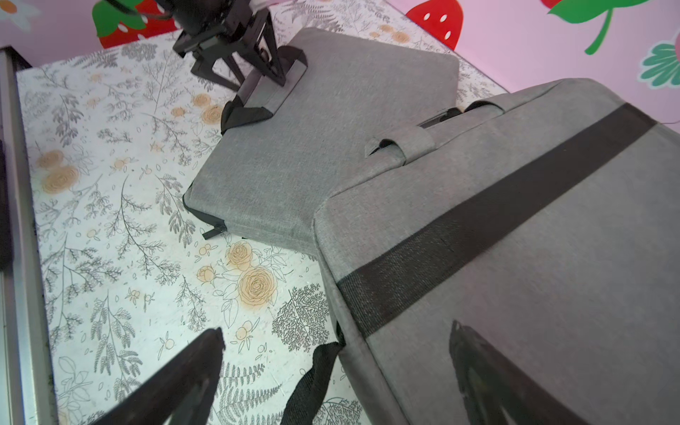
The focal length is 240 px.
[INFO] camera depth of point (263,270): 27 cm.
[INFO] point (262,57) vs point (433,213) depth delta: 11 cm.
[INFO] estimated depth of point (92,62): 41 cm.
